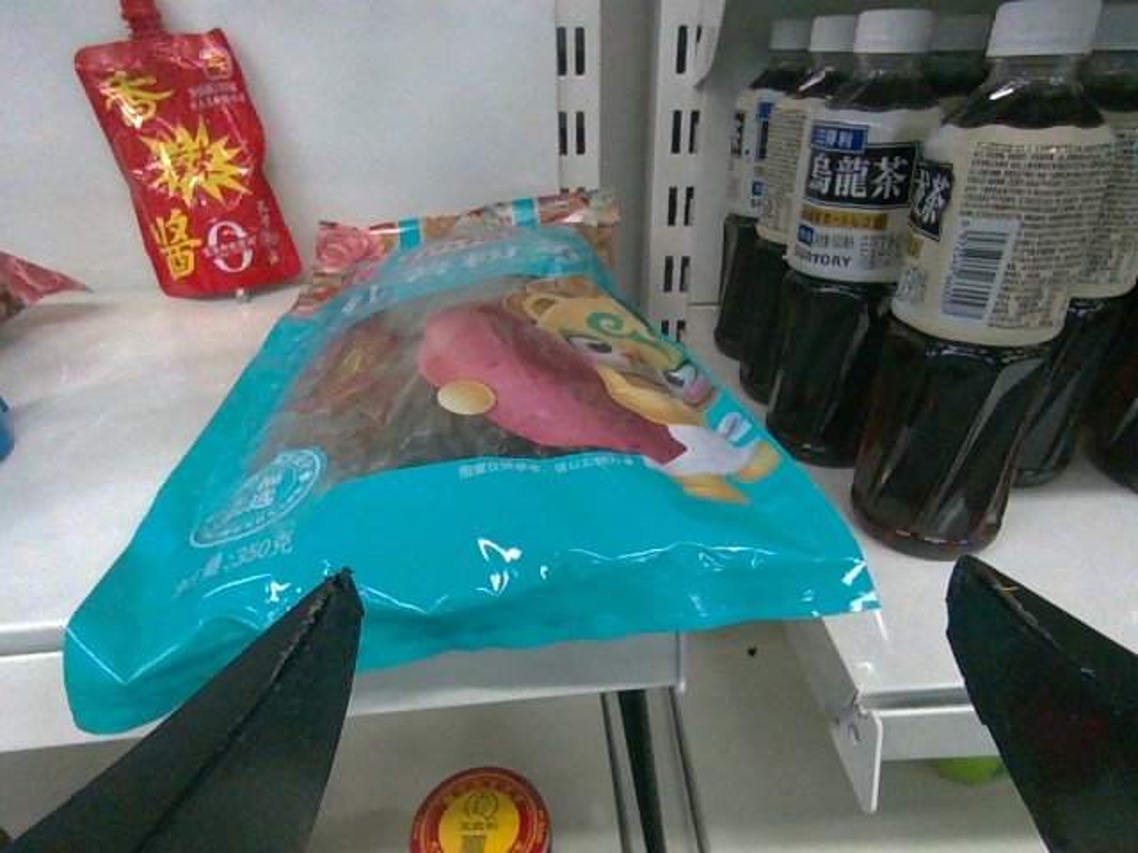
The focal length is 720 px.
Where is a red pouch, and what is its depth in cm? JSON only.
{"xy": [176, 162], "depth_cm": 43.2}
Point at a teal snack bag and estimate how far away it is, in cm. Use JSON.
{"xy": [498, 478], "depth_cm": 20.6}
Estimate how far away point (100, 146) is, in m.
0.438
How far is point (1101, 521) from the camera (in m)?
0.337
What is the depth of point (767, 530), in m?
0.199
